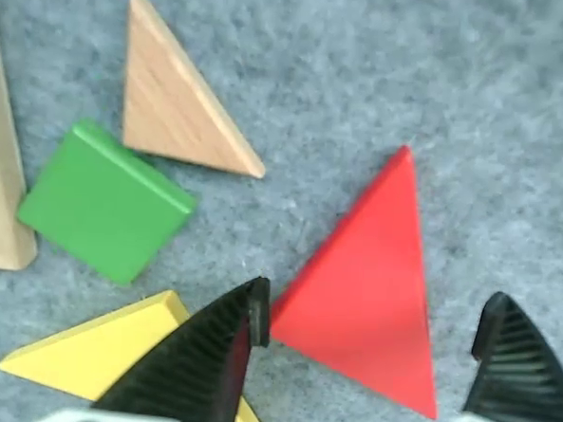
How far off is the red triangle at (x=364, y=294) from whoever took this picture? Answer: 12.2 centimeters
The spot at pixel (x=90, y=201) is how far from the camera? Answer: 11.3 centimeters
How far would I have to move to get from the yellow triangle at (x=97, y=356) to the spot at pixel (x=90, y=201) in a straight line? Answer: 5.6 centimeters
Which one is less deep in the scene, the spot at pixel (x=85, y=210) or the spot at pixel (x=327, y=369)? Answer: the spot at pixel (x=85, y=210)
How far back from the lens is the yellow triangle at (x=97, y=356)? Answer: 13.9 centimeters
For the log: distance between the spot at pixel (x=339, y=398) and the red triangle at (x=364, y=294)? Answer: 5.3 centimeters
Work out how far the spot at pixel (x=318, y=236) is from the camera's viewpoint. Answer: 12.2 centimeters
